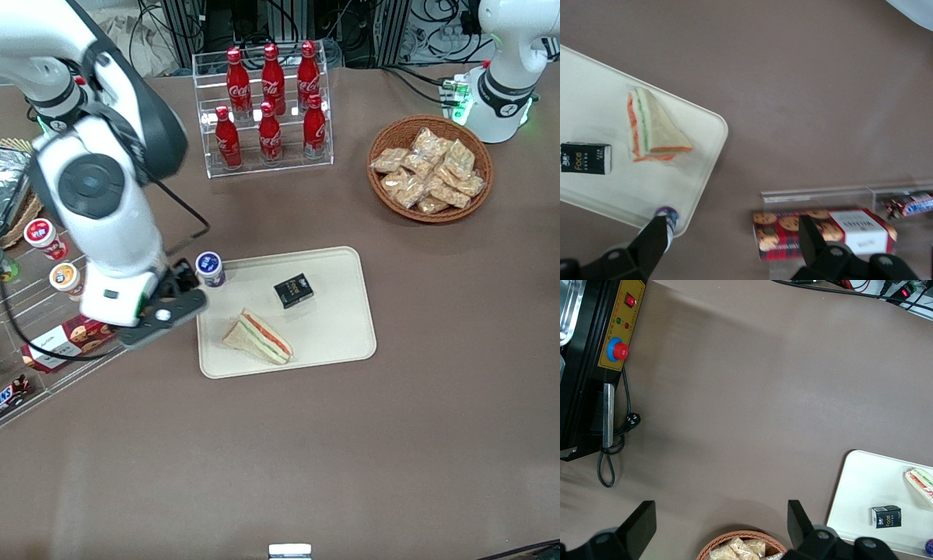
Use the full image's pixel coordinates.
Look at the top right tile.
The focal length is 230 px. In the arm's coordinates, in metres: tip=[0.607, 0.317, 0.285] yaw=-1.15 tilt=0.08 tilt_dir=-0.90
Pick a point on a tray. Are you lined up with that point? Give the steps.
Tray: pixel (601, 187)
Spot straight below the gripper: (733, 150)
Error right in the picture ≈ -0.259 m
Error up in the picture ≈ -0.063 m
Picture right, in the arm's axes = (cos(yaw), sin(yaw)) = (cos(-1.15), sin(-1.15)) = (0.408, -0.913)
Picture up, in the arm's axes = (-sin(yaw), cos(yaw)) = (0.913, 0.408)
Move = error right × picture right + error up × picture up = -0.259 × (0.408, -0.913) + (-0.063) × (0.913, 0.408) = (-0.163, 0.211) m
Goal = tip + move = (0.607, 0.317) + (-0.163, 0.211) = (0.444, 0.528) m
Length of the move = √((-0.163)² + 0.211²) = 0.267 m
Lined up (within 0.02 m)? 0.267 ≥ 0.02, so no
